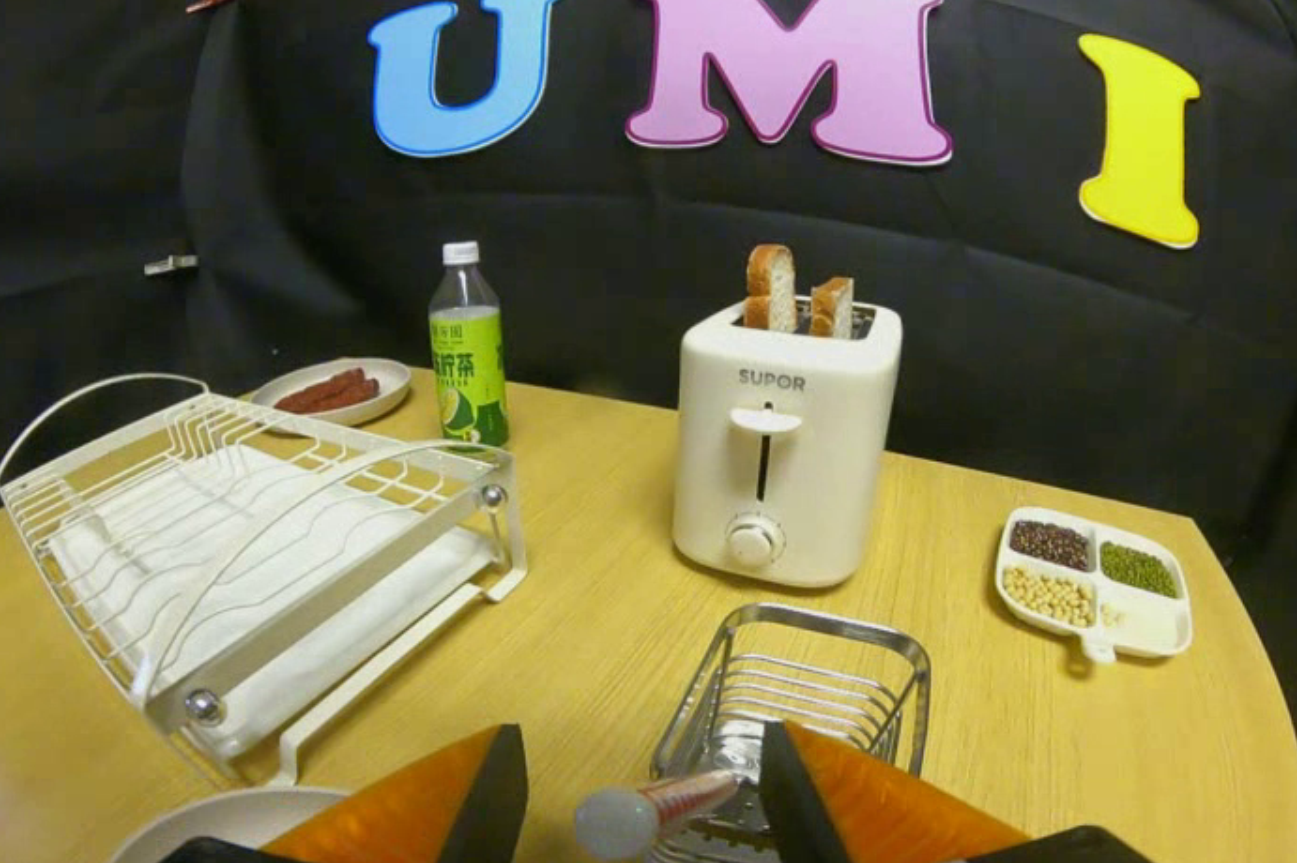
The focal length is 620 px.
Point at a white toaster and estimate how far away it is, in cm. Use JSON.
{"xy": [781, 391], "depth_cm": 30.4}
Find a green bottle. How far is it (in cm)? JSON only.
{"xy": [464, 310], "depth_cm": 44.8}
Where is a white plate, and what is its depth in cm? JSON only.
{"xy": [389, 372], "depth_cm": 70.7}
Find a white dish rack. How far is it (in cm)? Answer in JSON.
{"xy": [265, 541], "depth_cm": 38.6}
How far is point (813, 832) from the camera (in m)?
0.093
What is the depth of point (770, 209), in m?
0.567
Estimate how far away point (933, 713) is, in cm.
27.2
